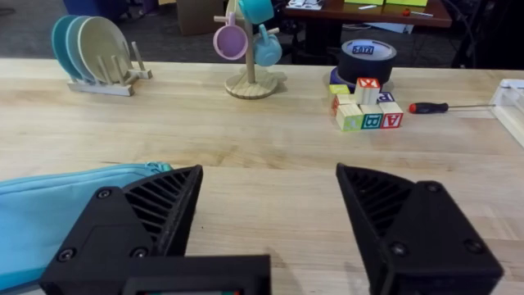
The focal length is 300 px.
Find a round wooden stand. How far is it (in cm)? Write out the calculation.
Pixel: (246, 90)
Edges: (225, 85), (277, 85)
Size in pixels = 277 − 225 = 52 px
True size ≈ 9.6 cm
Distance = focal length × true size ÷ size in pixels = 300 × 9.6 ÷ 52 = 55.4 cm
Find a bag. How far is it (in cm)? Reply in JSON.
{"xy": [44, 200], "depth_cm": 25.2}
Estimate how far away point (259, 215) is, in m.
0.347
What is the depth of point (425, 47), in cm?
278.2
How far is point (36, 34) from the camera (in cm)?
324.9
